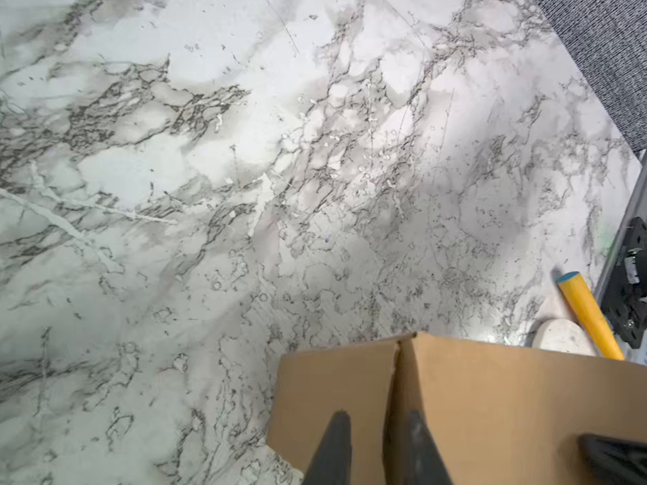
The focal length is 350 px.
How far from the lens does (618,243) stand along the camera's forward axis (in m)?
0.443

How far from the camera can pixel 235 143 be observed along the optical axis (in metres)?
0.273

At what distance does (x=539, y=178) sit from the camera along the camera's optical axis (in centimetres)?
41.0

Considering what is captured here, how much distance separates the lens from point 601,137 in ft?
1.664

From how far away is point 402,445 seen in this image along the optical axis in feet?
0.312

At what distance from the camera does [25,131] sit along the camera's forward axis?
0.228 metres

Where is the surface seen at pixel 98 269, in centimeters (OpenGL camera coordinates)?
(-12.5, -1.4, -22.2)

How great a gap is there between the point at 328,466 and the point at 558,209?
45.7 cm

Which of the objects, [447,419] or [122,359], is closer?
[447,419]

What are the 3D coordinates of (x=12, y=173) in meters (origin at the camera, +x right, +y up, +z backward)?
(-0.168, 0.036, -0.220)

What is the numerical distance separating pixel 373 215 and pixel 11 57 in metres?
0.250

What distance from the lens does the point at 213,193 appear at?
0.844 feet

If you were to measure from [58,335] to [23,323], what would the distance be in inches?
0.63

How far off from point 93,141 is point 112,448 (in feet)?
0.541

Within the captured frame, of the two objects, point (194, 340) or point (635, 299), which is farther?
point (635, 299)

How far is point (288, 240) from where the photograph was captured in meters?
0.268

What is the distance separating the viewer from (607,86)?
57.6 centimetres

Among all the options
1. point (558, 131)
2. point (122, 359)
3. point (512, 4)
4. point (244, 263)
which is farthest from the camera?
point (512, 4)

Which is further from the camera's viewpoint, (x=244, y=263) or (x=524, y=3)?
(x=524, y=3)

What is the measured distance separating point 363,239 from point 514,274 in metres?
0.182

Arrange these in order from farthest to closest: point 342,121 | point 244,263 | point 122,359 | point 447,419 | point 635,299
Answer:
point 635,299
point 342,121
point 244,263
point 122,359
point 447,419

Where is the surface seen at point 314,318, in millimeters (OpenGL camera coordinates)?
(-4, -51, -260)

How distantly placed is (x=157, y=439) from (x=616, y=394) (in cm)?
22.7
